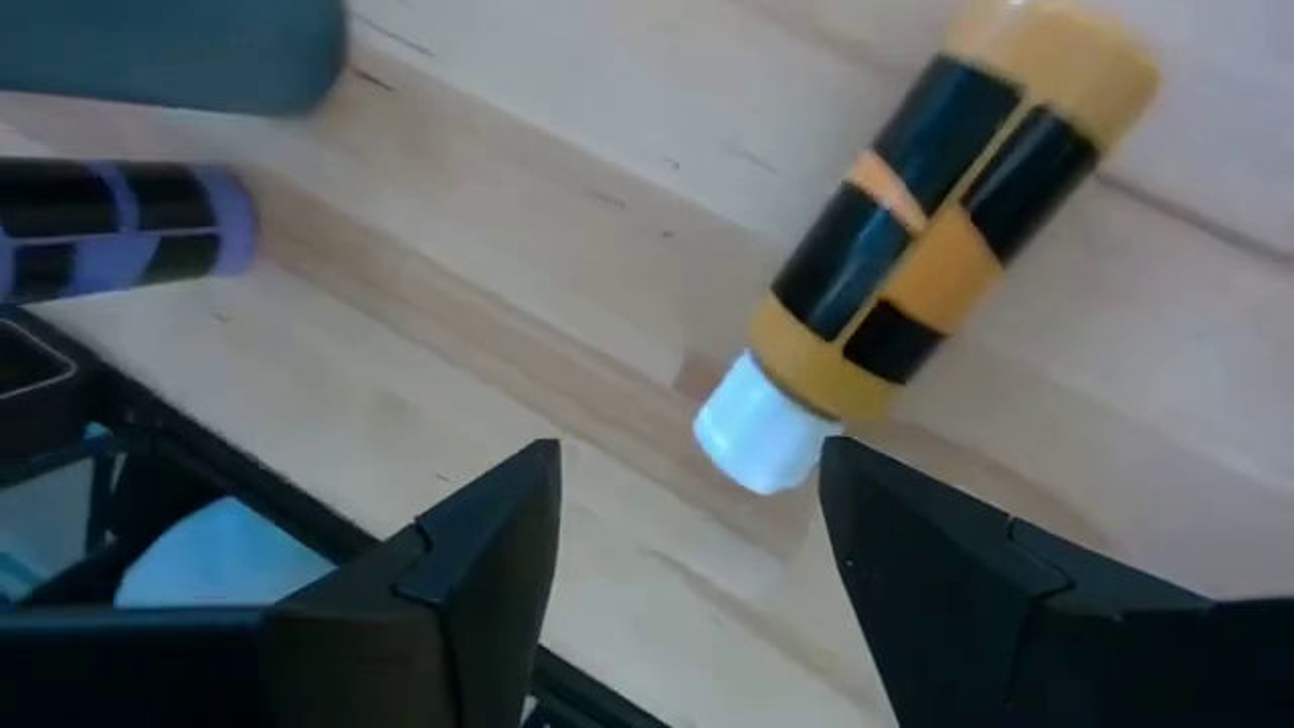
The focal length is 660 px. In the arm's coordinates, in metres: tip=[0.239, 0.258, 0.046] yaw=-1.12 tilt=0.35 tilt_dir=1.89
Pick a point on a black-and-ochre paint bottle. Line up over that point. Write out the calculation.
Black-and-ochre paint bottle: at (1036, 87)
Spot straight below the gripper: (741, 412)
Offset right in the picture ≈ 0.043 m
Offset up in the picture ≈ 0.060 m
Picture right, in the arm's axes = (cos(yaw), sin(yaw)) = (cos(-1.12), sin(-1.12)) = (0.436, -0.900)
Picture up, in the arm's axes = (-sin(yaw), cos(yaw)) = (0.900, 0.436)
Move = offset right × picture right + offset up × picture up = 0.043 × (0.436, -0.900) + 0.060 × (0.900, 0.436) = (0.073, -0.013) m
Goal = tip + move = (0.239, 0.258) + (0.073, -0.013) = (0.312, 0.245) m
Distance to move = √(0.073² + (-0.013)²) = 0.074 m
Lined up before the move (within 0.02 m)? 0.074 ≥ 0.02, so no
